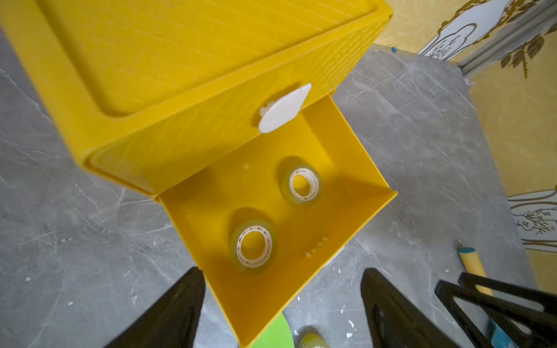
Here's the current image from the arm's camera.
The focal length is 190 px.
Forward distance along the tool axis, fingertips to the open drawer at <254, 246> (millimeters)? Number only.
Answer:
83
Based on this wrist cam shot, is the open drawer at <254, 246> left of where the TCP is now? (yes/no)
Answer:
Yes
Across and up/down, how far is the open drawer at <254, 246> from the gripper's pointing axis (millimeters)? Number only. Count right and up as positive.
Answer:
-26, -70
